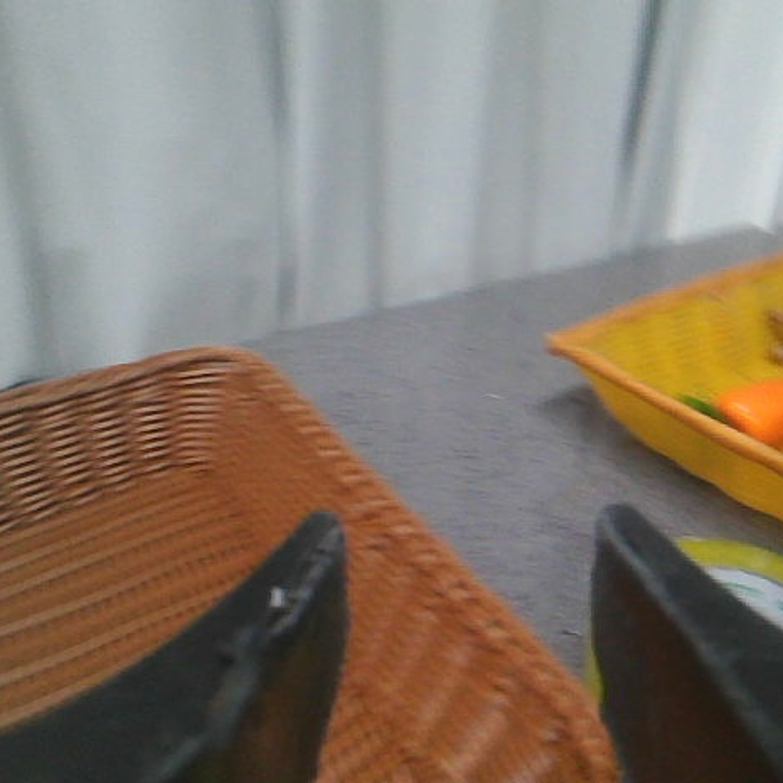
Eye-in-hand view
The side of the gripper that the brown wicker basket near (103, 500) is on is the left.
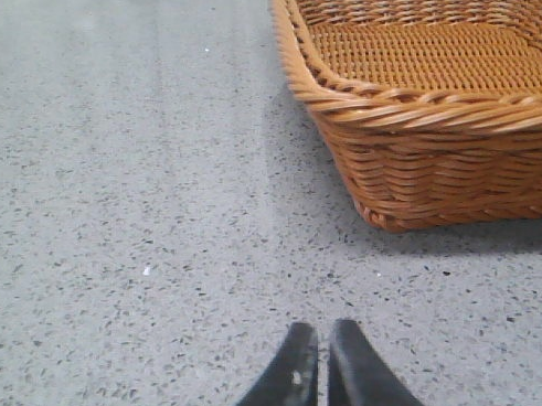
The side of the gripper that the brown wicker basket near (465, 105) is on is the right.
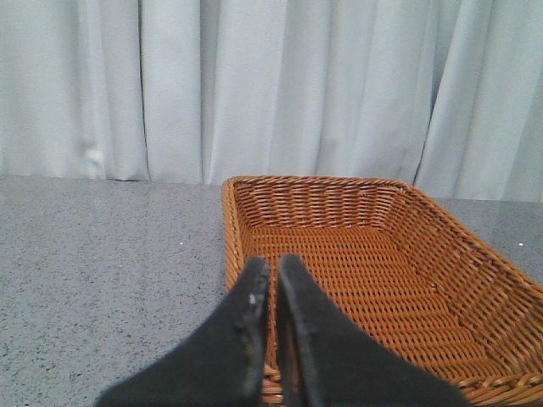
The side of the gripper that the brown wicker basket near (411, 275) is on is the right.
